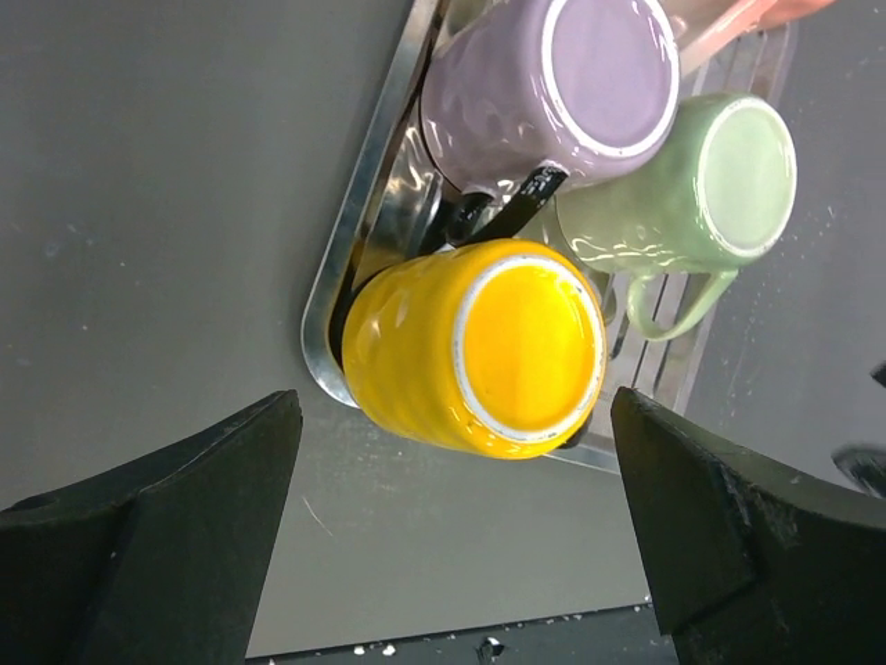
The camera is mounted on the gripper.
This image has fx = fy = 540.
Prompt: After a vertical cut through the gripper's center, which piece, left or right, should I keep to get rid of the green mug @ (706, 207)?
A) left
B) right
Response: A)

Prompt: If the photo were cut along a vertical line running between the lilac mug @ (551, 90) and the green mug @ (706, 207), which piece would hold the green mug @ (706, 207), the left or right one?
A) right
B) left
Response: A)

